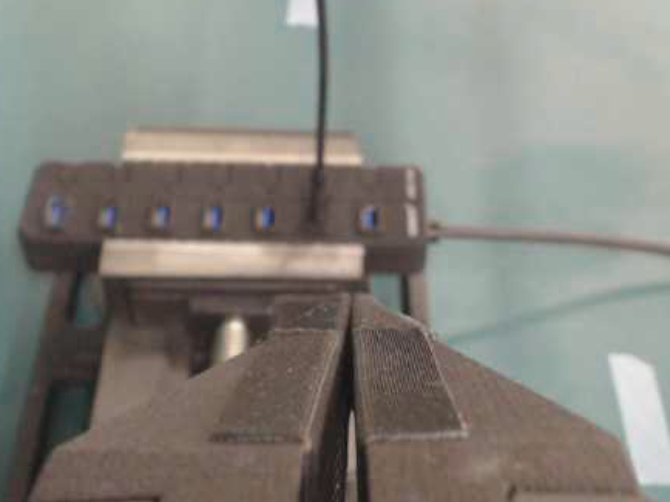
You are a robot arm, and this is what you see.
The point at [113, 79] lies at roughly 0.52 meters from the camera.
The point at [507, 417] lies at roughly 0.09 meters from the camera.
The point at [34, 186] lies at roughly 0.40 meters from the camera.
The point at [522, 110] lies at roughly 0.51 meters from the camera.
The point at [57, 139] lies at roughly 0.49 meters from the camera.
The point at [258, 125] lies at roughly 0.50 meters from the camera.
